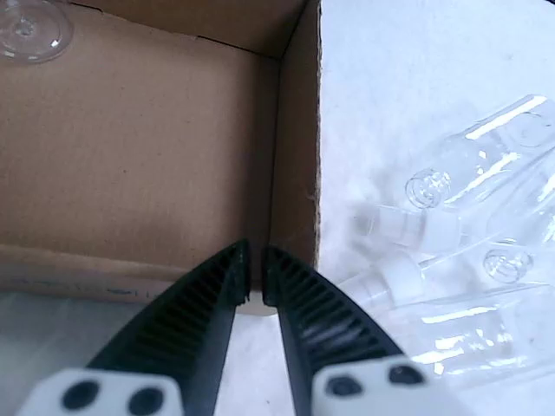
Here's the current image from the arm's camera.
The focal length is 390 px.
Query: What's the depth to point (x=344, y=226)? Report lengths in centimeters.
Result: 22.4 centimeters.
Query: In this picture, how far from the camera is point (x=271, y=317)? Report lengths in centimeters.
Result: 19.6 centimeters.
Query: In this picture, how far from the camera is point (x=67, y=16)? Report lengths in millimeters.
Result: 209 millimeters.
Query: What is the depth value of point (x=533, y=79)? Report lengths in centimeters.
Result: 34.9 centimeters.
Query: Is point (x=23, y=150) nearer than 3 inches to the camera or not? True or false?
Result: False.
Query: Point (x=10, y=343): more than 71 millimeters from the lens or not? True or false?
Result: True.
